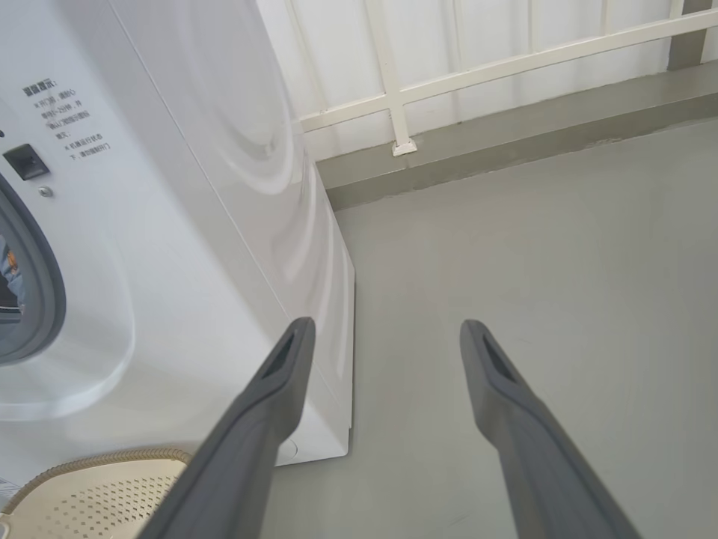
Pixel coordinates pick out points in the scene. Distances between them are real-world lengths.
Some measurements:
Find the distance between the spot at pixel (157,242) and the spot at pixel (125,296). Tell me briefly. Roughly 2.8 inches.
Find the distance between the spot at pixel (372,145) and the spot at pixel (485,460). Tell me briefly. Roughly 34.5 inches.
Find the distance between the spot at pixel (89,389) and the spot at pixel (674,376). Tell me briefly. Roughly 26.4 inches.
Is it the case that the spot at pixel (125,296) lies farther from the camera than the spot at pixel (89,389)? no
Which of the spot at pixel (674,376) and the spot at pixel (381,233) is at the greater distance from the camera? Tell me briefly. the spot at pixel (381,233)
